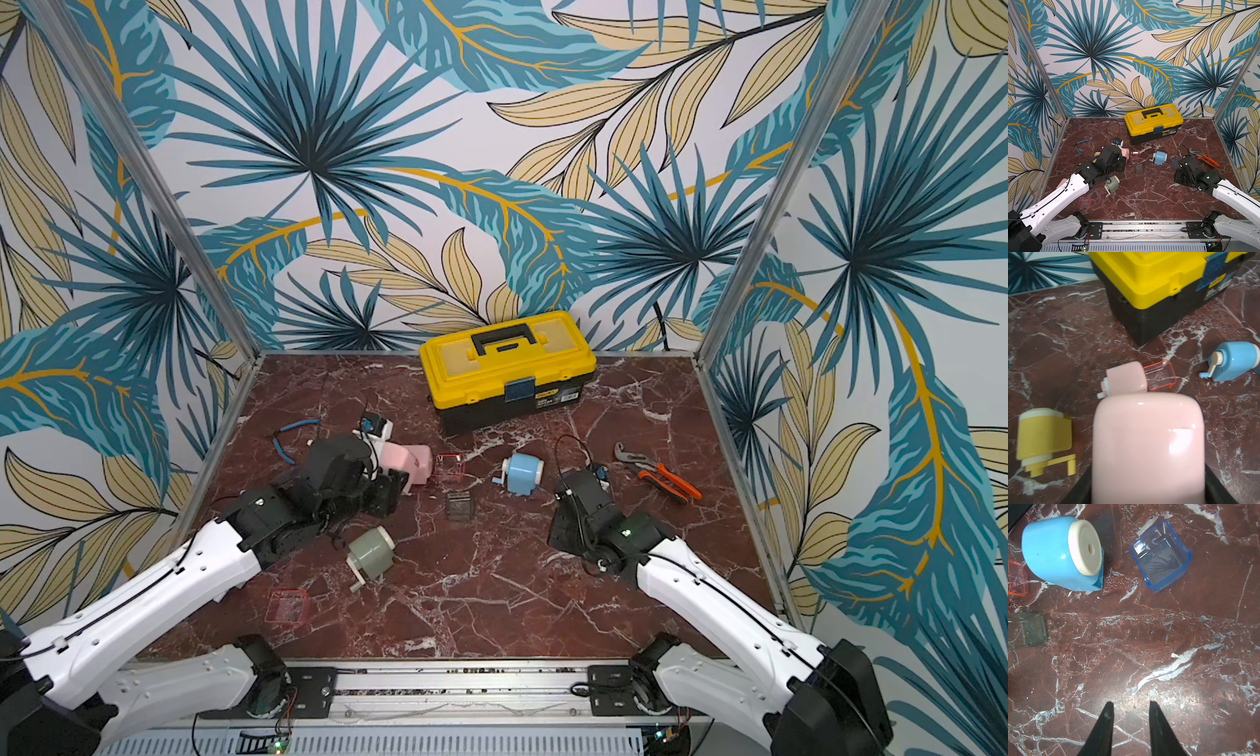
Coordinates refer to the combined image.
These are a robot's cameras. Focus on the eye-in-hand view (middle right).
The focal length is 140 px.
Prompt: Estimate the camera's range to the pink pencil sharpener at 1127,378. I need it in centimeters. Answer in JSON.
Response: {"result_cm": 24.4}

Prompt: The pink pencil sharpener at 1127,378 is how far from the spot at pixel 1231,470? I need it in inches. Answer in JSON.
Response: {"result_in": 10.1}

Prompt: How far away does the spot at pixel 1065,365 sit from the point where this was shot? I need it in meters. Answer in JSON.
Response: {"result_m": 0.346}

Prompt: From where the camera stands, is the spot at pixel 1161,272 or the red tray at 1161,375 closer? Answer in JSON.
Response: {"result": "spot at pixel 1161,272"}

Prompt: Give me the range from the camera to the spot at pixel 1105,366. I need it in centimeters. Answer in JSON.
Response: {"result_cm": 34.1}

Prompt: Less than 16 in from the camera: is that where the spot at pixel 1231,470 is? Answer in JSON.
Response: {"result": true}

